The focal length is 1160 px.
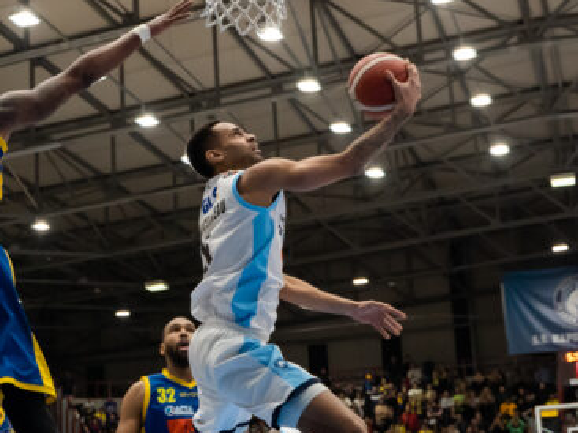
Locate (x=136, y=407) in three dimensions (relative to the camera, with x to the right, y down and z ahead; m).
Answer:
(-0.84, 1.05, 6.33)

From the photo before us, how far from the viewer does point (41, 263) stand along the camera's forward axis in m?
33.8

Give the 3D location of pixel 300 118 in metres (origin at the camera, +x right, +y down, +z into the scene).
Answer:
(0.24, -2.18, 26.10)

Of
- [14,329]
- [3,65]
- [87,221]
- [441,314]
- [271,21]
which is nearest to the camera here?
[14,329]

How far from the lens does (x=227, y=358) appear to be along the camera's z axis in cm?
474

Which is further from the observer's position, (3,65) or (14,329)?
(3,65)

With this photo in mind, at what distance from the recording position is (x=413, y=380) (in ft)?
121

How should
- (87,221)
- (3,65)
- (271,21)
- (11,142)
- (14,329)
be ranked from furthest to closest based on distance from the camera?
1. (87,221)
2. (11,142)
3. (3,65)
4. (271,21)
5. (14,329)

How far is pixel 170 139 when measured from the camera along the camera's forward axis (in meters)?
26.2

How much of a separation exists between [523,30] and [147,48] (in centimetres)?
695

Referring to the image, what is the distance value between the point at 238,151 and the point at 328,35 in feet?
49.5

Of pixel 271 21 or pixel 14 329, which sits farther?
pixel 271 21

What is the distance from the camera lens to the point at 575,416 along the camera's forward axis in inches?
1165

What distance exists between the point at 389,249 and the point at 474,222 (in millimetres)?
2782

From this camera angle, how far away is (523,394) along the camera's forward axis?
116 ft

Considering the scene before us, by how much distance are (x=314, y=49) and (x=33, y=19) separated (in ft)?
16.2

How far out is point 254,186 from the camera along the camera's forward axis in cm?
482

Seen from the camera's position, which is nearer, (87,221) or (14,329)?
(14,329)

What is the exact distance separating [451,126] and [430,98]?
1.02m

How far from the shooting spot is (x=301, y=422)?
4.66 m

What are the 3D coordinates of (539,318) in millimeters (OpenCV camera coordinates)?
(6802, 2795, 31826)

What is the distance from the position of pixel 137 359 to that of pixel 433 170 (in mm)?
16117

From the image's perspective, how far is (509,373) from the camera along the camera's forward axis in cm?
3805
